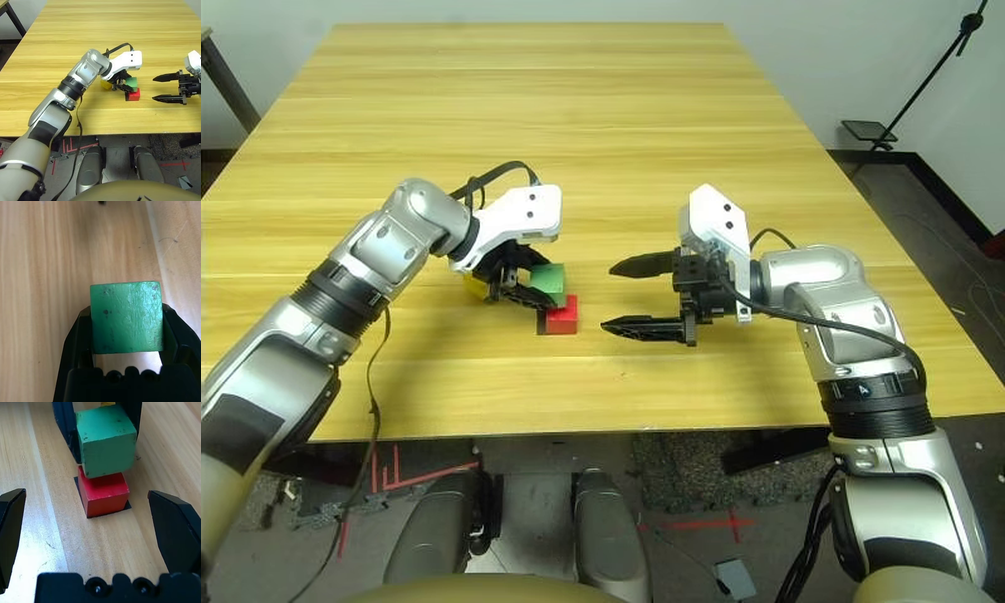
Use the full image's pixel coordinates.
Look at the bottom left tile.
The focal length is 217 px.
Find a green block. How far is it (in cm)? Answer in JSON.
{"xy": [107, 439], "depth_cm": 15.4}
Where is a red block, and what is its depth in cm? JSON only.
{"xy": [104, 492], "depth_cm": 19.5}
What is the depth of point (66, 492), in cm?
24.1
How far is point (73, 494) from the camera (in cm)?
24.0
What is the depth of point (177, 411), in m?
0.298
